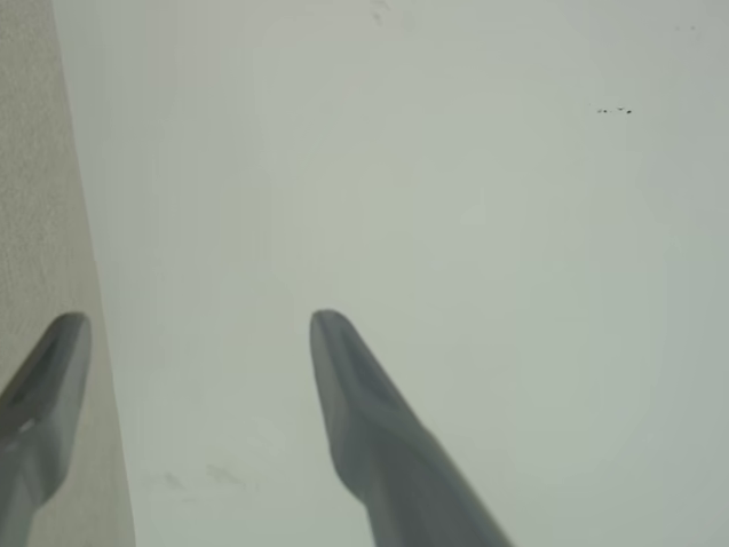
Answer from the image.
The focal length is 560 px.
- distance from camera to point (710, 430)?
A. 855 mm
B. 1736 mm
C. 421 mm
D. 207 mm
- A
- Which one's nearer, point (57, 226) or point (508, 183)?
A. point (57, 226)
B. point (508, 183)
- A
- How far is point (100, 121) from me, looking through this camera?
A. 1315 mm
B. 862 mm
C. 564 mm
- C
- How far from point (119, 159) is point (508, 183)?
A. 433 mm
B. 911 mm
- A
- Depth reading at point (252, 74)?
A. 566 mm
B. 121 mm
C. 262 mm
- A
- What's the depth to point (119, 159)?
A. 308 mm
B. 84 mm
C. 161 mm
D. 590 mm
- D
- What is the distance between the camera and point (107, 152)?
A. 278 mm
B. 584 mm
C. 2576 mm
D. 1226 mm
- B
